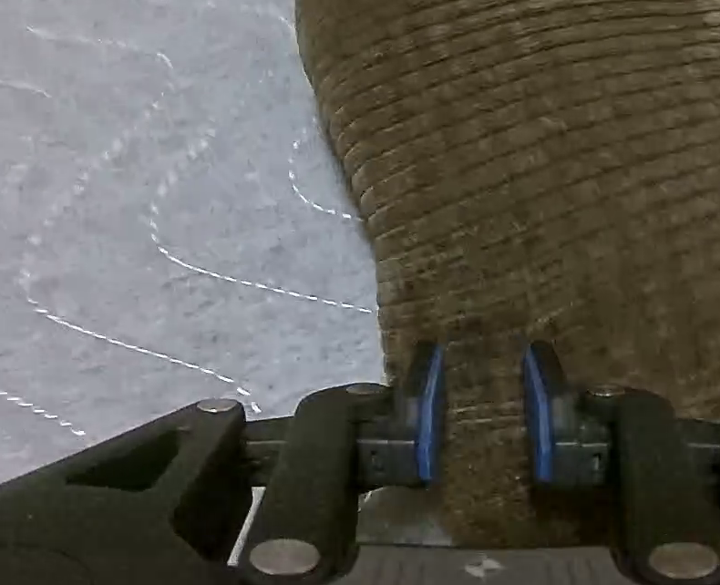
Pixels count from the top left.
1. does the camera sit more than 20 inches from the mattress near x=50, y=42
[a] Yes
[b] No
b
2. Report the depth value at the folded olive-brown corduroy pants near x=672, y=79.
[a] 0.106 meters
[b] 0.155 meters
b
